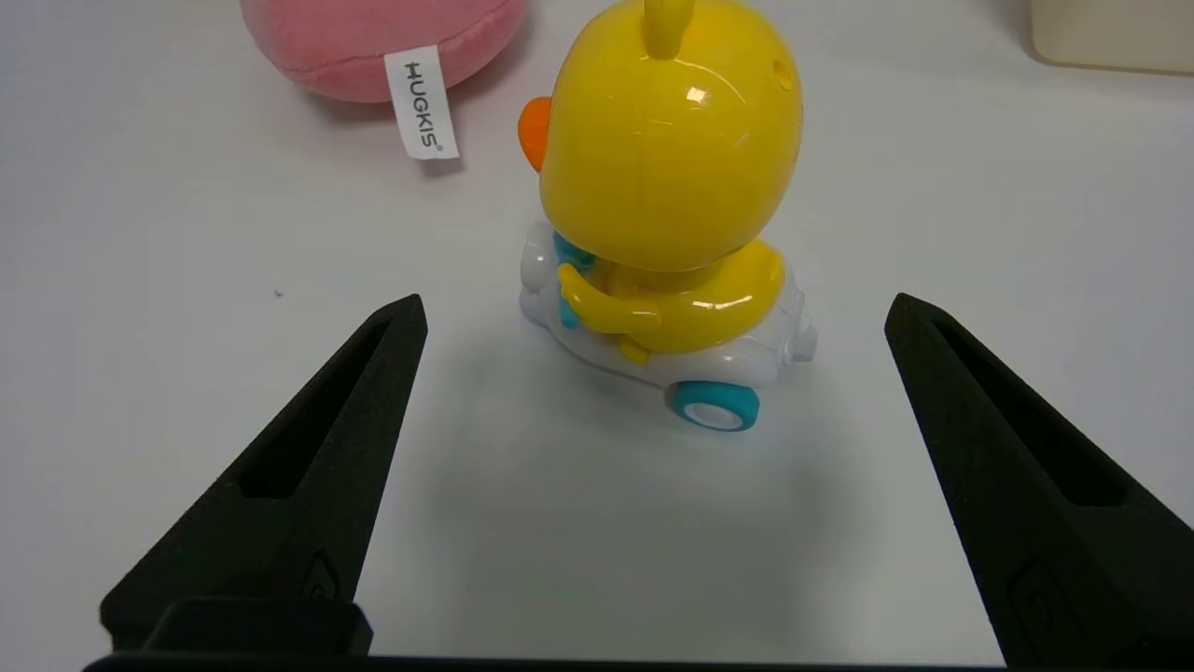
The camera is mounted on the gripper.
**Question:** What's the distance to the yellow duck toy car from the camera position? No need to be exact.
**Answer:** The yellow duck toy car has a depth from the camera of 11 cm.

